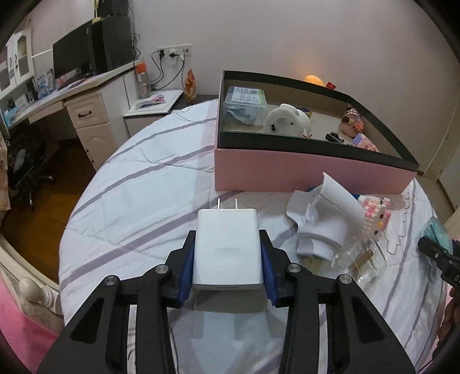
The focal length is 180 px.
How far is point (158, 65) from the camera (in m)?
0.965
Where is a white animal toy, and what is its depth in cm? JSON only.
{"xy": [287, 122], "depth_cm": 16.5}
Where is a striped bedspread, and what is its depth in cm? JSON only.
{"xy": [138, 207], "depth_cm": 14.0}
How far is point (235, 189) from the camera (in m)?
0.160
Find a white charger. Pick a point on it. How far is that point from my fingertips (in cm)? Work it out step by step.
Where the fingertips would meet: at (225, 235), depth ≈ 13.1 cm
White charger: at (227, 247), depth ≈ 9.2 cm
Ahead = object depth - fingertip depth = 9.2 - 13.1 = -3.9 cm
Right of the fingertips ≈ 0.1 cm
Down from the fingertips ≈ -0.4 cm
Distance = √(ahead² + right² + down²) = √((-3.9)² + 0.1² + (-0.4)²) = 3.9 cm
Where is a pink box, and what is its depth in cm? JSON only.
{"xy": [310, 169], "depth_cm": 14.1}
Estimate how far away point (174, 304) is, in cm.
6.1
